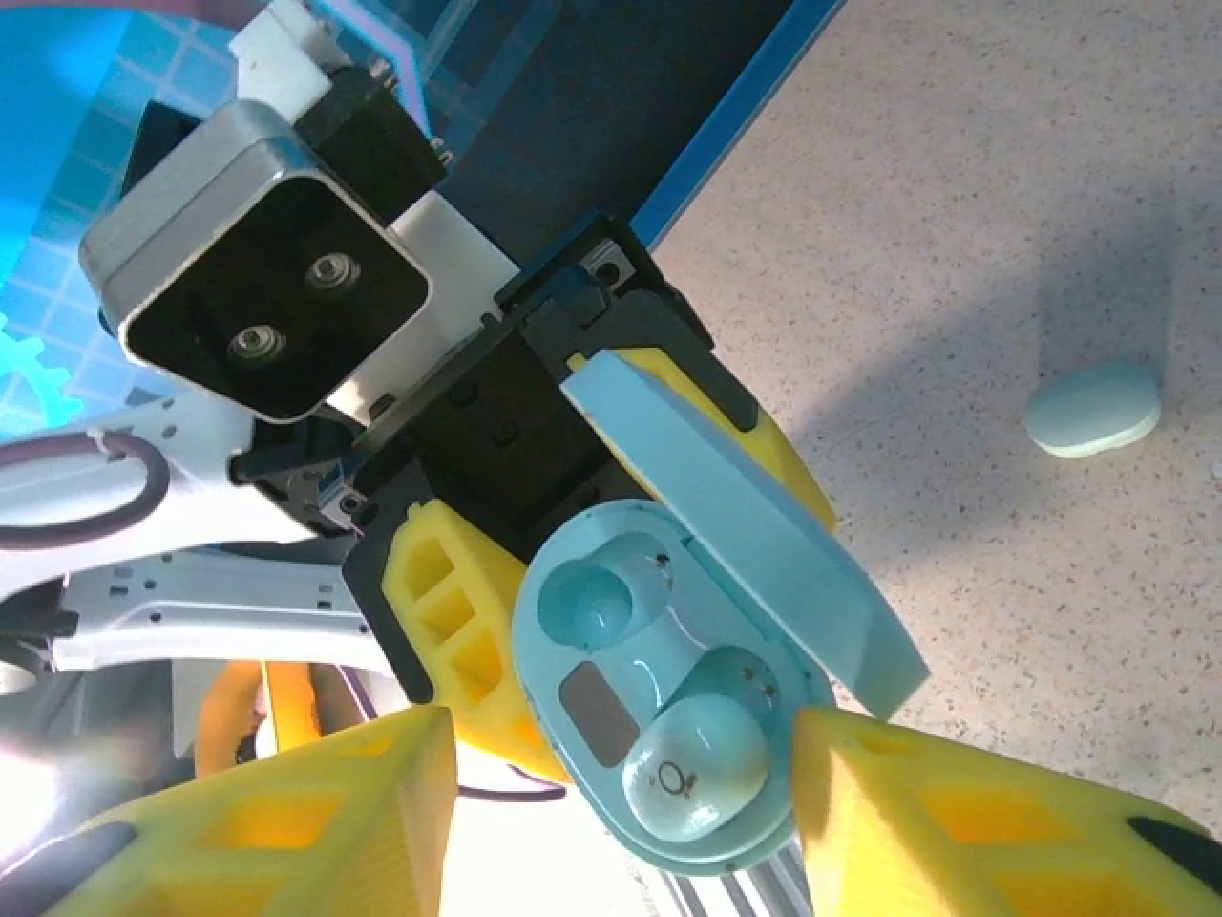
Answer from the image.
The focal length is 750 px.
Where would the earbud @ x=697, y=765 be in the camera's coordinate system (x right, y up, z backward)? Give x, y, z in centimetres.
(1.1, -3.9, -9.8)
